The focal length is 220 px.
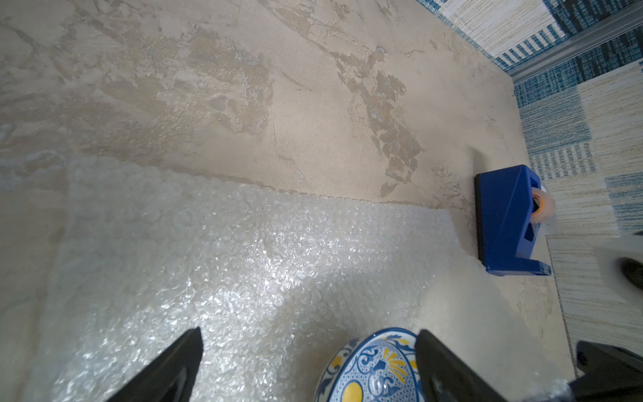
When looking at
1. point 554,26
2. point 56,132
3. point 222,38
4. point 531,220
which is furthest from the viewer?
point 554,26

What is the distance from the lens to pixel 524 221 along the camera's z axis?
318 millimetres

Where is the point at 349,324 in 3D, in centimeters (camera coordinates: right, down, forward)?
(3.3, 11.0, 20.7)

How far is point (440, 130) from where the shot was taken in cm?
33.6

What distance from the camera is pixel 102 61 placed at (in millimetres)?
145

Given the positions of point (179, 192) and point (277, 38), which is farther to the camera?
point (277, 38)

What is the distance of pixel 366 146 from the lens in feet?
0.832

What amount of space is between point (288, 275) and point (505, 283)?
1.269 ft

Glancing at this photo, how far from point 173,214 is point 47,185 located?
63 mm

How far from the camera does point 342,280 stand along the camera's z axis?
20.9cm

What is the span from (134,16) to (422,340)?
25.0cm

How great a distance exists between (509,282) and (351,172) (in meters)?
0.358

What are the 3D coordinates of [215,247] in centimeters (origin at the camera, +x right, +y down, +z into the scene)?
(-7.0, 3.4, 16.2)

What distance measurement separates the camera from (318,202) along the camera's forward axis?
21.1 cm

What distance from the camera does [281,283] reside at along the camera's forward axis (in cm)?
18.3

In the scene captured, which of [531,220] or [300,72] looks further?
[531,220]

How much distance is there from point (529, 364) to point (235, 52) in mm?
596

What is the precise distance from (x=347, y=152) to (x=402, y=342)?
6.61 inches

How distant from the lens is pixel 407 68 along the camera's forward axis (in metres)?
0.317

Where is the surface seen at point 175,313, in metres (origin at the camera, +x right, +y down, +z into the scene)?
(-0.090, 0.071, 0.146)

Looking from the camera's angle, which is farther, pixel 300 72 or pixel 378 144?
pixel 378 144

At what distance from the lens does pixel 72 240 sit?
5.00 inches

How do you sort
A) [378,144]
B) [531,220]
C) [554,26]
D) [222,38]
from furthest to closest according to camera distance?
[554,26] → [531,220] → [378,144] → [222,38]
